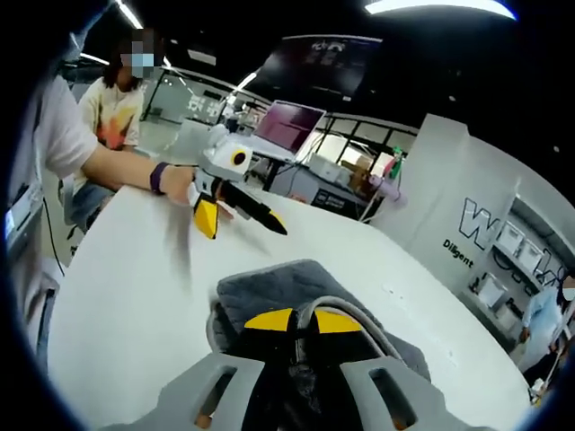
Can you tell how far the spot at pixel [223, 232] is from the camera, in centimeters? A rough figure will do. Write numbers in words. thirty-two centimetres
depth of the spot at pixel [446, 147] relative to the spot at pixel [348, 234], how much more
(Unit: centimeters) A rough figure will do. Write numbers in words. one hundred twenty-three centimetres
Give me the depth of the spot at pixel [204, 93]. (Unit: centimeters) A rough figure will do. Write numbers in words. four hundred fifty-five centimetres
